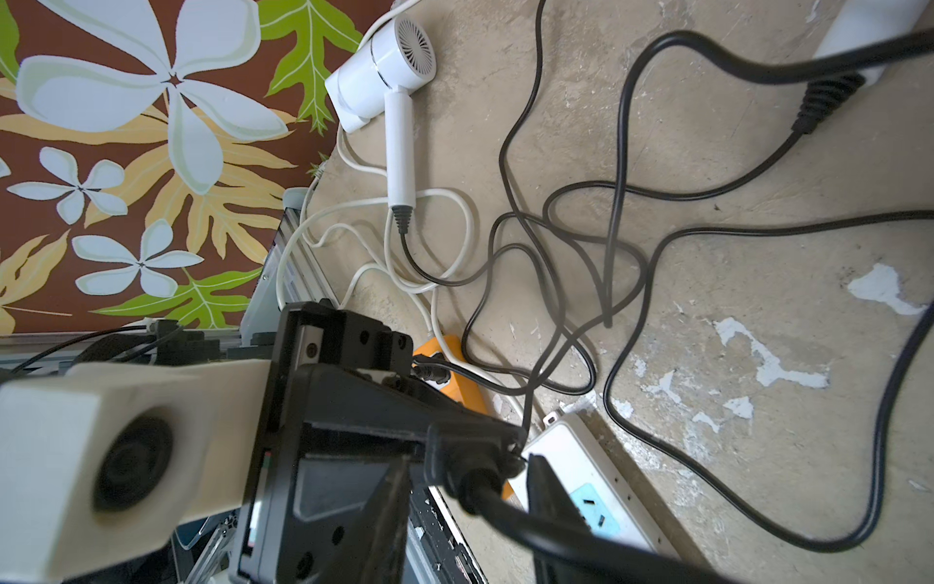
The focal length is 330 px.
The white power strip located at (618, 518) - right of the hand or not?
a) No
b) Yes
b) Yes
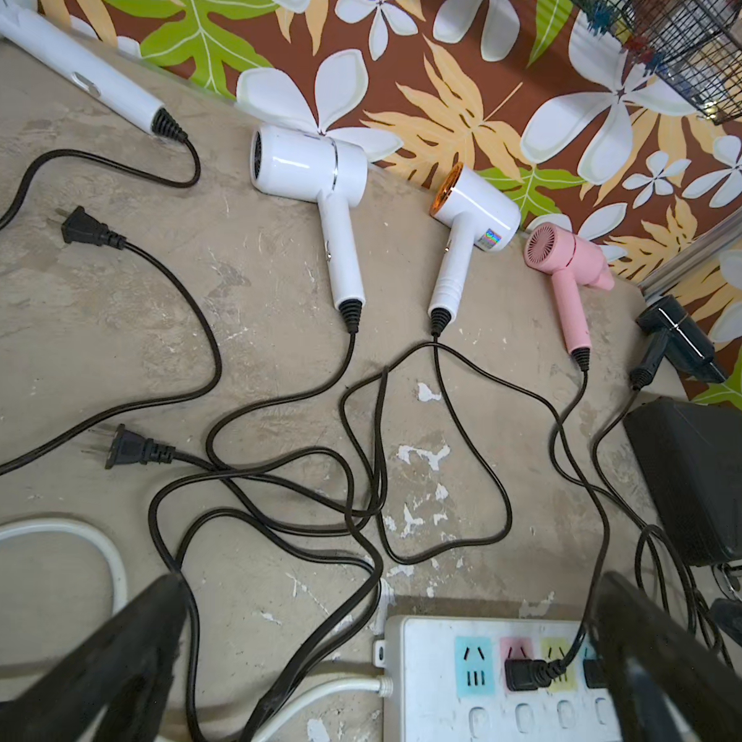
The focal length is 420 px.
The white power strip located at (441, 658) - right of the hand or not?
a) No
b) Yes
b) Yes
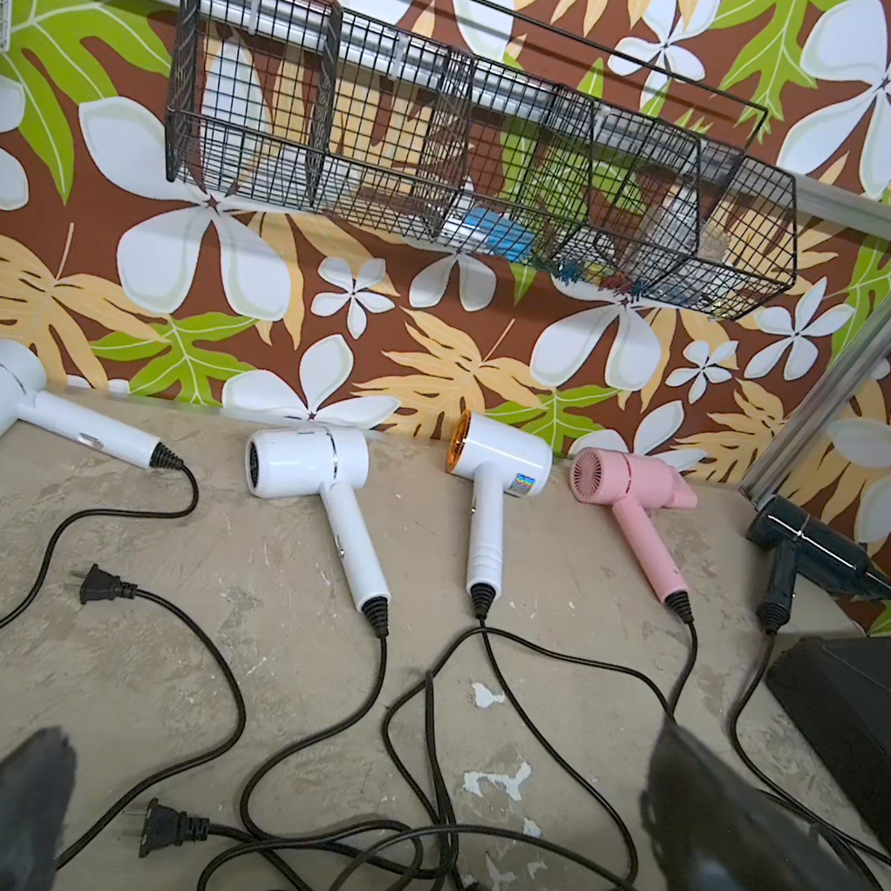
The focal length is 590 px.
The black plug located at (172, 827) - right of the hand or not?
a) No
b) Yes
a) No
